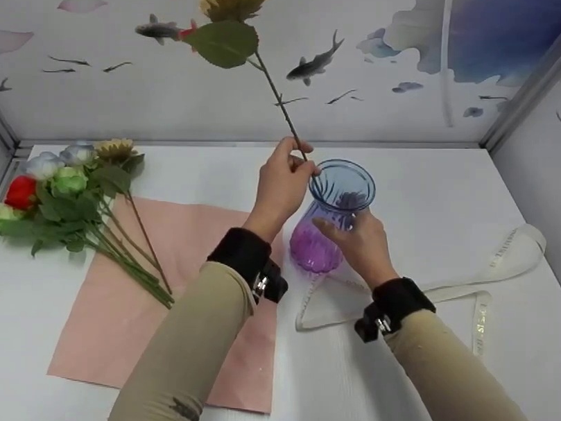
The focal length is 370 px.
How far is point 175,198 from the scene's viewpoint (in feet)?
2.521

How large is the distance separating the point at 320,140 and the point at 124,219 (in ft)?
1.782

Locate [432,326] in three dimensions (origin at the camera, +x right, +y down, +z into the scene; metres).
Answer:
(0.179, 0.137, 0.469)

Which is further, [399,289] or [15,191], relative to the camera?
[15,191]

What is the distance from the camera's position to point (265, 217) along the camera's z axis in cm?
44.9

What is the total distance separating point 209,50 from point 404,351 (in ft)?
1.458

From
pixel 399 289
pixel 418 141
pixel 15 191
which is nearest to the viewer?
pixel 399 289

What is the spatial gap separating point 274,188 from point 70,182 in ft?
1.588

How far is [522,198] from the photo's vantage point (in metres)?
0.893

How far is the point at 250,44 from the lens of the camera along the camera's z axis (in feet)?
1.495

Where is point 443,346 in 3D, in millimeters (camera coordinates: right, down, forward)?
(181, 152, 446)

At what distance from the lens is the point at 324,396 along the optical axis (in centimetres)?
60.6

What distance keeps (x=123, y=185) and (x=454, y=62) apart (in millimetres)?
748

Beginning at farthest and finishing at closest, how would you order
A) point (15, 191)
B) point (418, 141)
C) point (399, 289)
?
point (418, 141) → point (15, 191) → point (399, 289)

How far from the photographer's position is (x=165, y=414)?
30.8cm

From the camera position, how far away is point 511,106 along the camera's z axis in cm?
90.9

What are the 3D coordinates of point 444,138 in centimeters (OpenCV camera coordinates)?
(41.1, -18.3, 98.3)

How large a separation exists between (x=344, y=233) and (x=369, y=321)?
0.424ft

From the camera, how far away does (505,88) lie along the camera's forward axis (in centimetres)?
87.1

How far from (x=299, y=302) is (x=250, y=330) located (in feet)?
0.334

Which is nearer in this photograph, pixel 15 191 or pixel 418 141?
pixel 15 191

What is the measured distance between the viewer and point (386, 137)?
3.249ft
